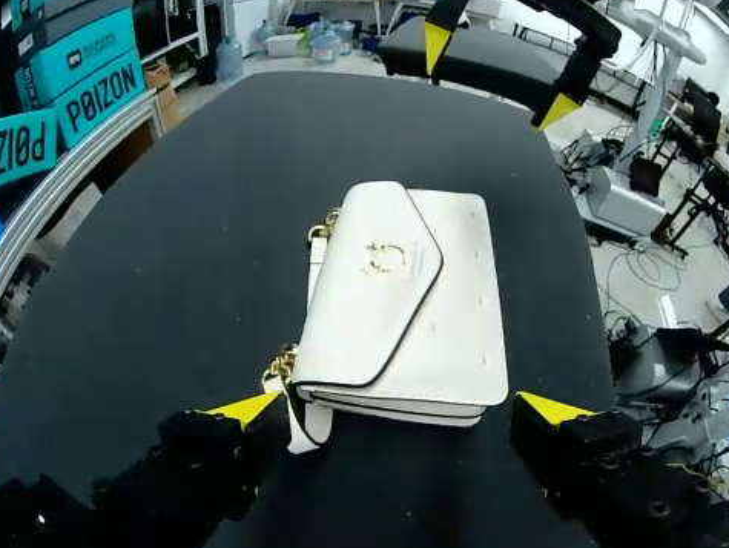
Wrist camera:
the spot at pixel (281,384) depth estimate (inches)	8
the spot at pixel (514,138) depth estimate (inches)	19
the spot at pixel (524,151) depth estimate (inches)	18
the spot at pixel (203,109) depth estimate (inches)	21
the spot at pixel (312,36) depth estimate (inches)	119
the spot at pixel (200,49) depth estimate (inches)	102
